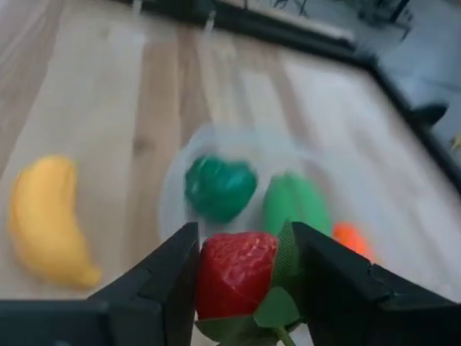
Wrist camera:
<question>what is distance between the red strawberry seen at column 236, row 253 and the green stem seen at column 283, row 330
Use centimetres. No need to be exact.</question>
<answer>Approx. 2cm</answer>
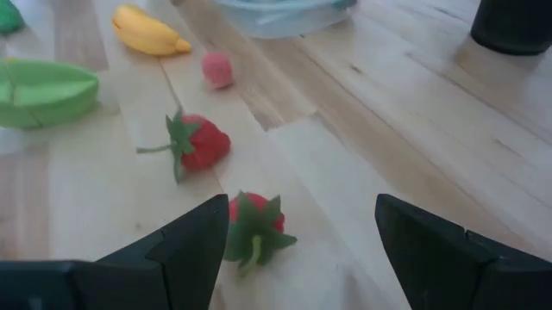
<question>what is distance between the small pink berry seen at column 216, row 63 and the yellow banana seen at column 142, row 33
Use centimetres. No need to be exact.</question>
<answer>Approx. 9cm</answer>
